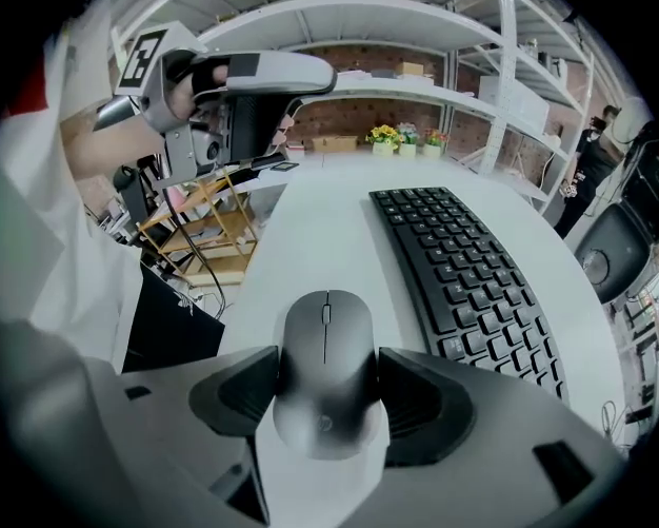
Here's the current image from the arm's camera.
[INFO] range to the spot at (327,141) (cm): 87.7
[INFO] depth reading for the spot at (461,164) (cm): 77.7
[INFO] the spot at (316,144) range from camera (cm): 90.9
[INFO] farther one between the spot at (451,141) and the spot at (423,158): spot at (451,141)
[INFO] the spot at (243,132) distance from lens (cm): 11.2
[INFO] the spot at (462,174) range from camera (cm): 67.2
